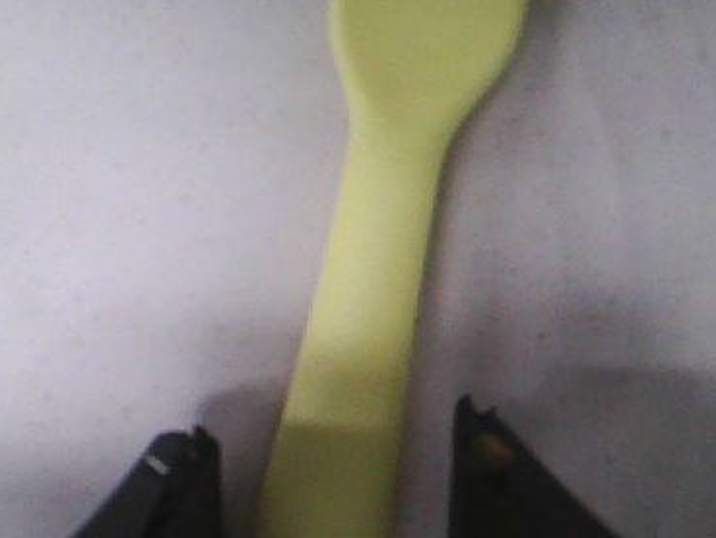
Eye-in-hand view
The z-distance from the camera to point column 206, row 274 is 13.3 centimetres.
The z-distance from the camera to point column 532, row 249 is 13.2 centimetres.
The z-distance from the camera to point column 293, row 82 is 13.1 centimetres.
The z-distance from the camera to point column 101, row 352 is 13.3 centimetres.
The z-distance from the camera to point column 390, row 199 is 12.3 centimetres.
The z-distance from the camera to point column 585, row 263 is 13.1 centimetres.
